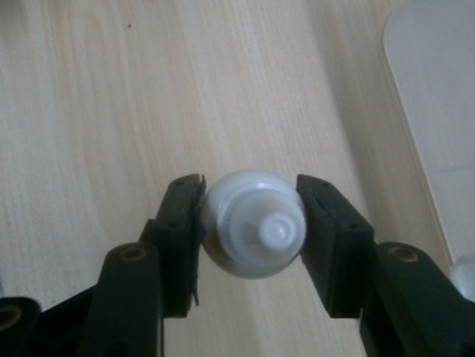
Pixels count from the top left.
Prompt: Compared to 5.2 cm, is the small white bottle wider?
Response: No

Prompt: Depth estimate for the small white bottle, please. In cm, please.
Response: 7.8 cm

